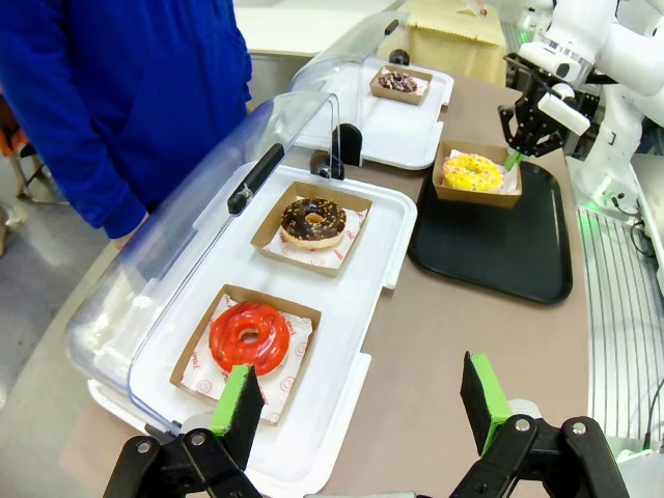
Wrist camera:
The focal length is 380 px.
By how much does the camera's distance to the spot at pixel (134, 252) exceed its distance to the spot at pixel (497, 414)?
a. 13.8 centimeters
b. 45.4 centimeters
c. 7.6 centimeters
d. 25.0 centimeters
d. 25.0 centimeters
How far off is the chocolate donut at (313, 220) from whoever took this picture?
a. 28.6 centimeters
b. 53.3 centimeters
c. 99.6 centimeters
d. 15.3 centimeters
b. 53.3 centimeters
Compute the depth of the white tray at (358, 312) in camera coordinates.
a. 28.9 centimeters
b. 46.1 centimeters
b. 46.1 centimeters
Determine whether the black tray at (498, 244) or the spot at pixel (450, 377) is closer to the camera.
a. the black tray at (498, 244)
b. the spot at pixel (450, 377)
b. the spot at pixel (450, 377)
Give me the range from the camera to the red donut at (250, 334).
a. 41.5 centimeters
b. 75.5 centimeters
a. 41.5 centimeters
